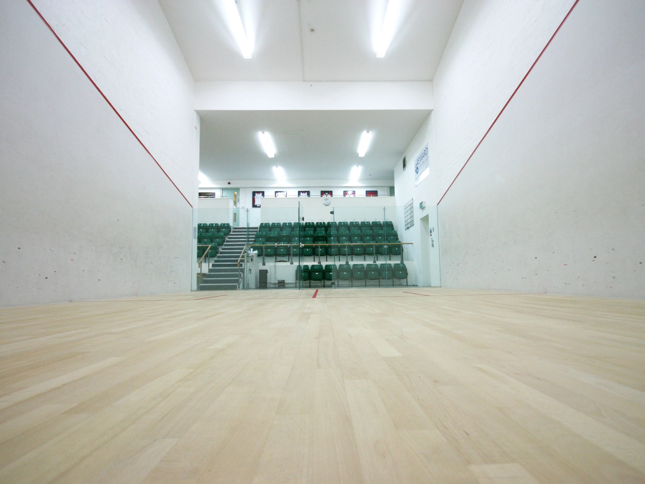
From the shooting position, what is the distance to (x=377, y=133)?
727cm

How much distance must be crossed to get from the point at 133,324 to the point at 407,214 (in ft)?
20.2

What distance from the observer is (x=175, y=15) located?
5023mm

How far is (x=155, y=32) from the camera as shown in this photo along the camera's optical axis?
4727 millimetres

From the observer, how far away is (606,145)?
2.37 meters

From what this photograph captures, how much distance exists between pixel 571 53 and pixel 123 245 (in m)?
4.64

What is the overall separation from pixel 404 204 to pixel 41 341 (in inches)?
304

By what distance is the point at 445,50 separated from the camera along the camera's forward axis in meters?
5.65

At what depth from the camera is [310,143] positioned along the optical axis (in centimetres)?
794

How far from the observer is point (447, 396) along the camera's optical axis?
507mm

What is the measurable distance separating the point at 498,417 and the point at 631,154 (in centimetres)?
263

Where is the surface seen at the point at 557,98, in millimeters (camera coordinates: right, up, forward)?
(1998, 1214, 2856)

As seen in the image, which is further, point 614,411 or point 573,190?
point 573,190

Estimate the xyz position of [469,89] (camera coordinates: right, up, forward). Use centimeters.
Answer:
(206, 214, 472)

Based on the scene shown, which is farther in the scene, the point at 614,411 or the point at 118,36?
the point at 118,36

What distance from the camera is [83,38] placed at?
3.30m

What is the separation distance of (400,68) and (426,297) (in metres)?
4.63

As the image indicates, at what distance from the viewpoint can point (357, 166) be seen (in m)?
9.76

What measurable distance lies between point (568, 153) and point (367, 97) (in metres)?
4.22

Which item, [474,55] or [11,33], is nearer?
[11,33]

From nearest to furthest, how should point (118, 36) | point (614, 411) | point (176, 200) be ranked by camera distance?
point (614, 411) < point (118, 36) < point (176, 200)

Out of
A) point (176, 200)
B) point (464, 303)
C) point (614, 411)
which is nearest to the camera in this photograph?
point (614, 411)

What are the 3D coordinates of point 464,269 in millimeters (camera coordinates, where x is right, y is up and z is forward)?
(2118, -407, 5044)
